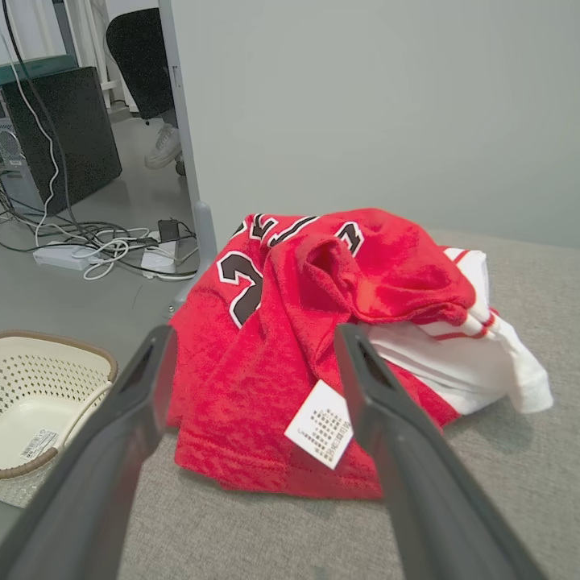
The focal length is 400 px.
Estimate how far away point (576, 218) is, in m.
0.594
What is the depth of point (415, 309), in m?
0.187
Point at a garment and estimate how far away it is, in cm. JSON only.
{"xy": [313, 272], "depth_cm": 19.6}
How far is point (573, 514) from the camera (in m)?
0.177
